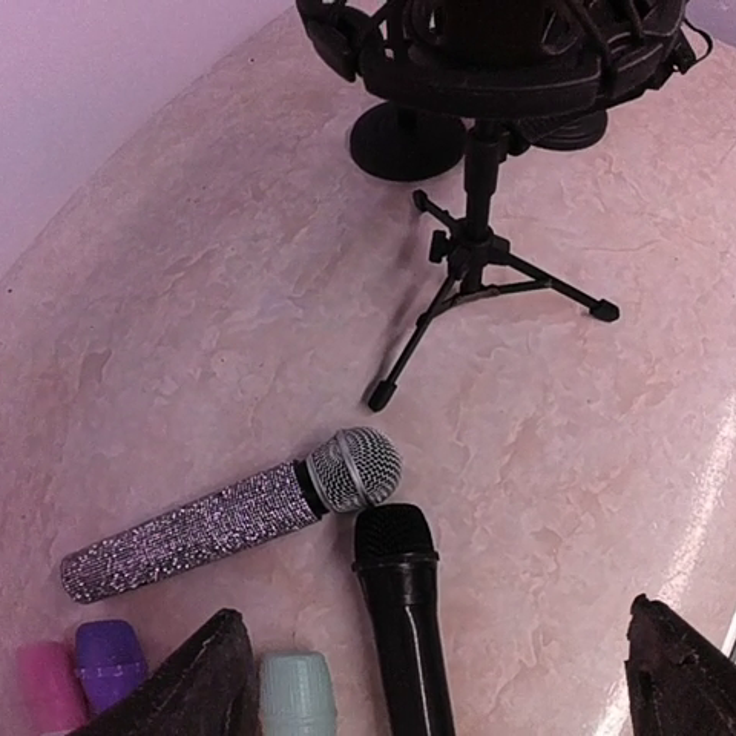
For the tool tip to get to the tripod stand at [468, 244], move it 0.021 metres right, 0.012 metres up and 0.265 metres forward.
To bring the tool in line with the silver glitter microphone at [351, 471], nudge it left.
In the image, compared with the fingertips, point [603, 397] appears higher.
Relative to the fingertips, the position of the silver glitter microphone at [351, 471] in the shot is higher.
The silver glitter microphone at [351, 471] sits 0.298 metres from the camera.
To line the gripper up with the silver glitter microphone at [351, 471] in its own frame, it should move 0.046 metres left and 0.095 metres down.
